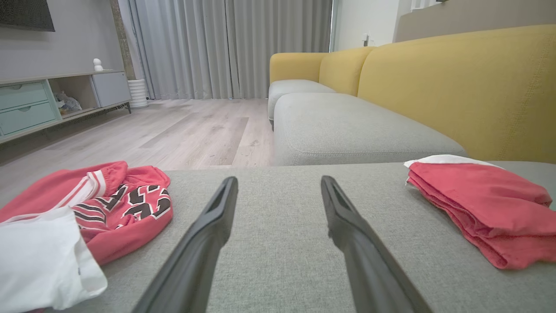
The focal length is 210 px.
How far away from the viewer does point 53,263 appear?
0.155 m

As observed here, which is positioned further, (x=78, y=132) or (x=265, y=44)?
(x=265, y=44)

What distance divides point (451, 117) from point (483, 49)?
0.219m

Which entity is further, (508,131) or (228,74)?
(228,74)

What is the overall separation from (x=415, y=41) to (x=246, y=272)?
1288 mm

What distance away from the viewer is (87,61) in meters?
2.257

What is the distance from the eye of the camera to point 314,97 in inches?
47.96

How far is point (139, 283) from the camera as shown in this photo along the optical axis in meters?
0.186

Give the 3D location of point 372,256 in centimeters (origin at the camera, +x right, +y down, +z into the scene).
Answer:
(2.9, 2.8, 6.4)

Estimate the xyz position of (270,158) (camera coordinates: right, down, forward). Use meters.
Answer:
(-0.047, -0.046, 1.346)

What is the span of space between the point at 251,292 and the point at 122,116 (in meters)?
2.963

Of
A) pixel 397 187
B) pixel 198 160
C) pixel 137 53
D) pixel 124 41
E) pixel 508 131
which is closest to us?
pixel 397 187

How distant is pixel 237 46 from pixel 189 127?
1.943 metres

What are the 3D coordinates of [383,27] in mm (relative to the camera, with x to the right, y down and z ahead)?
(888, -1167, 1740)

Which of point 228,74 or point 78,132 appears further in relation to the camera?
point 228,74

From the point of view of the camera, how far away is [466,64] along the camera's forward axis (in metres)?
0.670

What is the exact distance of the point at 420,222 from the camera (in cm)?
24.6

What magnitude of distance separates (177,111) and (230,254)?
110.02 inches

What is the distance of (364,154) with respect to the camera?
585 millimetres

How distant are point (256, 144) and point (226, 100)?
2046mm

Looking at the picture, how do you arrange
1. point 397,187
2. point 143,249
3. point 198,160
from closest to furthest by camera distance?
point 143,249
point 397,187
point 198,160

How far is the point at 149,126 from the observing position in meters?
2.036

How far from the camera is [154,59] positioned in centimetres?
324.2
